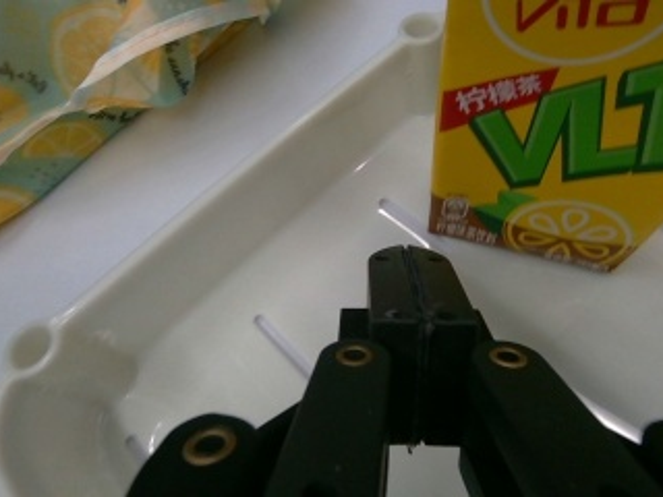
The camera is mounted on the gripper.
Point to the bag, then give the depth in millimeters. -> [46, 94], 207 millimeters
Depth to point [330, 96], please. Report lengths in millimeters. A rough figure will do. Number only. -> 153
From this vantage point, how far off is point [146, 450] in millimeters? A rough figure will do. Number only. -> 149
